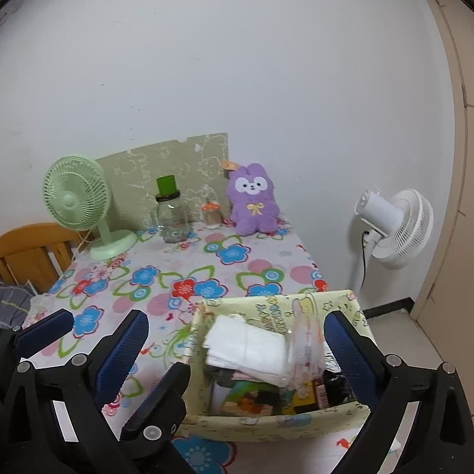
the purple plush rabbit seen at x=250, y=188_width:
0.120 m
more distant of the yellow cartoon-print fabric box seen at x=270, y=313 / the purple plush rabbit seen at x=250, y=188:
the purple plush rabbit
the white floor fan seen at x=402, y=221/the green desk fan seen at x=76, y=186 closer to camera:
the green desk fan
